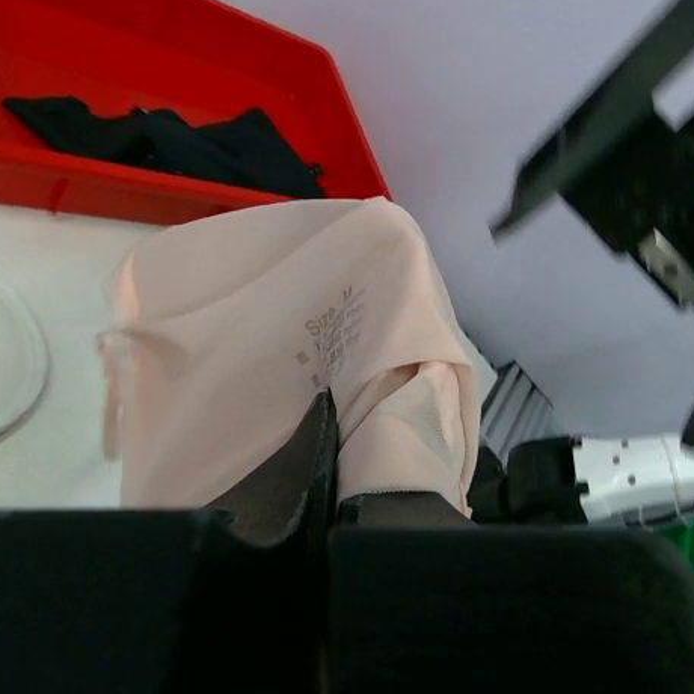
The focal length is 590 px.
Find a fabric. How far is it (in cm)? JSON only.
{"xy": [243, 151], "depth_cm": 65.4}
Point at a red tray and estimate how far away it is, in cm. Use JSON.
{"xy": [122, 41], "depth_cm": 63.9}
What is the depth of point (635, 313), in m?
0.749
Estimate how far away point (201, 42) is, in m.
0.690
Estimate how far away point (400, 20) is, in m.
0.720
